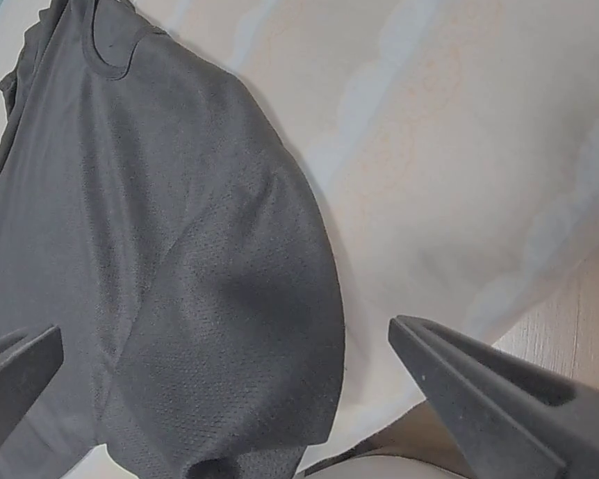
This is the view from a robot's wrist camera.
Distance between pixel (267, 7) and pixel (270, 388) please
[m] 0.156
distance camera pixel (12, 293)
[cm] 26.2
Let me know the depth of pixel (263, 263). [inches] 4.9
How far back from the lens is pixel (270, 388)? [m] 0.105
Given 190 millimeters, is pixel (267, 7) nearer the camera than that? Yes
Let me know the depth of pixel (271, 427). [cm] 10.1
